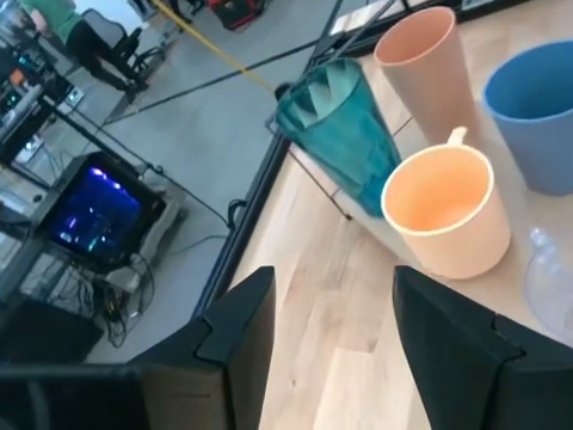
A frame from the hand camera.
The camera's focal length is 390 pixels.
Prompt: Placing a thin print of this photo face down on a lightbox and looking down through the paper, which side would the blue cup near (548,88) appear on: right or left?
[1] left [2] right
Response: [1]

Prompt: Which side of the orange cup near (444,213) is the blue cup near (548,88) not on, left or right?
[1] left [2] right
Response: [1]

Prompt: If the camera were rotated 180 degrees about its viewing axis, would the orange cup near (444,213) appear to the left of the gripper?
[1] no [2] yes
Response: [2]

